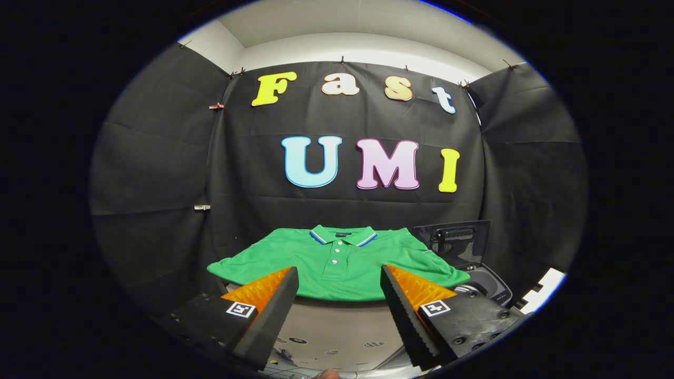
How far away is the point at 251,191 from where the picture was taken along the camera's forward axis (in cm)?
91.3

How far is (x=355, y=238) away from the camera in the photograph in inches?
15.18

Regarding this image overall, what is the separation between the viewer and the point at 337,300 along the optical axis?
18.1 cm

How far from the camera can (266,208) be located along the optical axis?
935 mm

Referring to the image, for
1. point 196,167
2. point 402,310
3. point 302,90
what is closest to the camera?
point 402,310

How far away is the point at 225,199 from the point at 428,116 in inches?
56.89

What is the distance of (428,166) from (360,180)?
0.44m

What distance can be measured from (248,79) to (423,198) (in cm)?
151.9

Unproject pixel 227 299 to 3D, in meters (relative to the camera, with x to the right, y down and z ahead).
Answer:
(-0.070, 0.073, 0.070)

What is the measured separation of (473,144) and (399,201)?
0.77 m

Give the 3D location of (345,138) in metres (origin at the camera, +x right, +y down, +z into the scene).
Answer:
(0.032, -0.377, 0.926)

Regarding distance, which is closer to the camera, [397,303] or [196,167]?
[397,303]

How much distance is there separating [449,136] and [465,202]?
52.4cm

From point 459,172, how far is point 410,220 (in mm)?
512

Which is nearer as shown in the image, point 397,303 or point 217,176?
point 397,303

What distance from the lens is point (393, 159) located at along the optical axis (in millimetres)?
939

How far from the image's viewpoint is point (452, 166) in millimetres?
934

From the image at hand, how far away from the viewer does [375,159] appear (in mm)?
940

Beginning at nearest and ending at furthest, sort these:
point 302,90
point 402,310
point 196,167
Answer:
point 402,310, point 196,167, point 302,90

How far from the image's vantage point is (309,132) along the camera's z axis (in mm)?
907

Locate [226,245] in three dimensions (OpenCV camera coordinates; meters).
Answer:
(-0.741, 0.366, 0.909)

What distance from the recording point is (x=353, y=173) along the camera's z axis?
0.94 meters

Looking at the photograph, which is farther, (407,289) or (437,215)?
(437,215)
